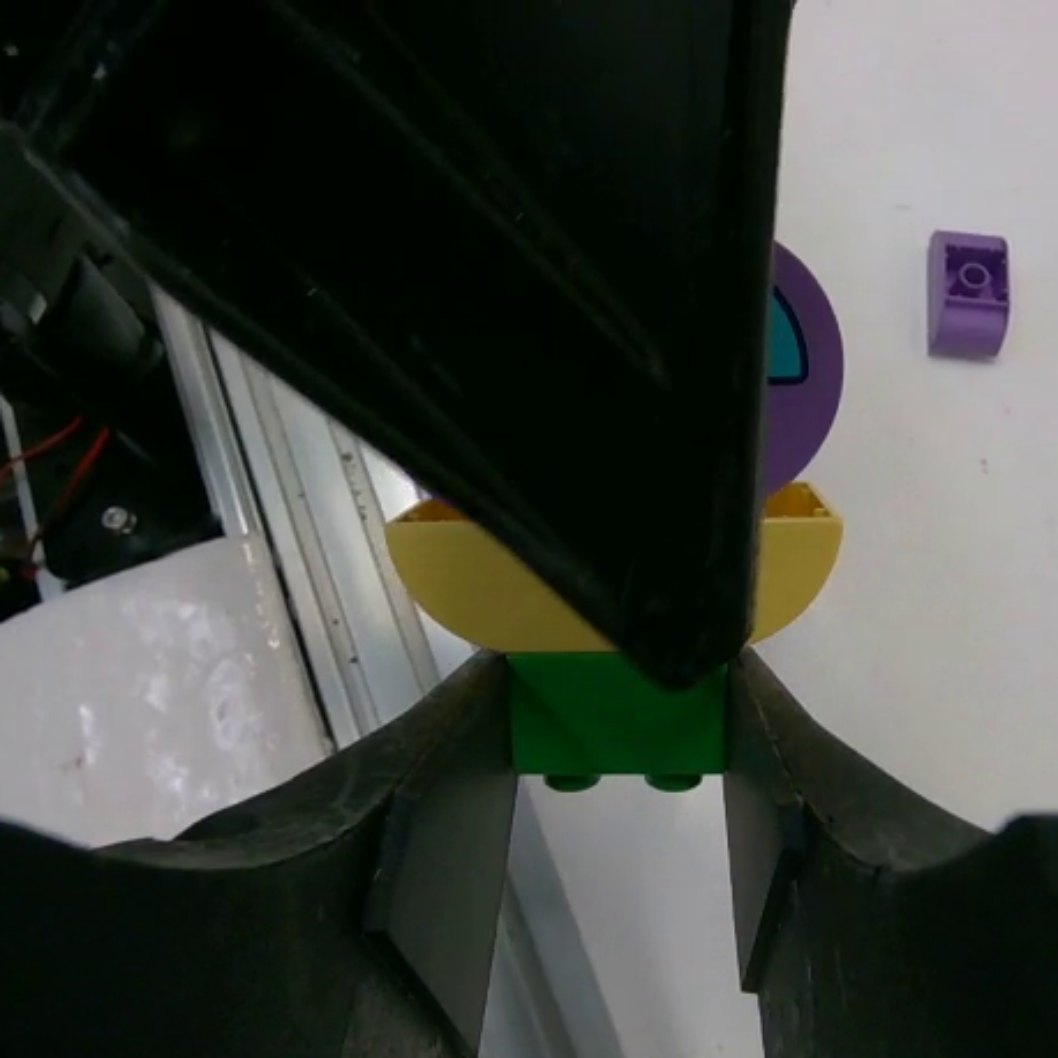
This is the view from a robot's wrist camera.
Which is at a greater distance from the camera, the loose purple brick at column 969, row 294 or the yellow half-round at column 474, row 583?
the loose purple brick
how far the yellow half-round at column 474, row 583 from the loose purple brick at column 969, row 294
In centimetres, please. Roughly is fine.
36 cm
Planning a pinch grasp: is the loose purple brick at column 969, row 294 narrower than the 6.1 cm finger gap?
yes
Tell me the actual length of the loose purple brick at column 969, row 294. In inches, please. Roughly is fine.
2 in
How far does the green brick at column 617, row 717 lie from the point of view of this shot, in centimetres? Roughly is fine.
13 cm
